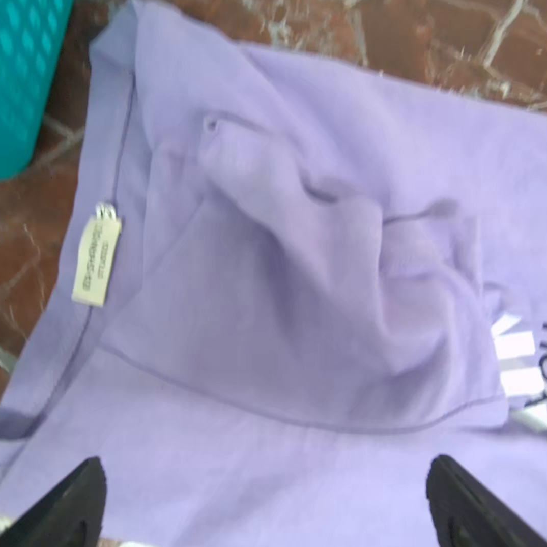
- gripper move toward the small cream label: Left by 8 centimeters, up by 2 centimeters, forward by 9 centimeters
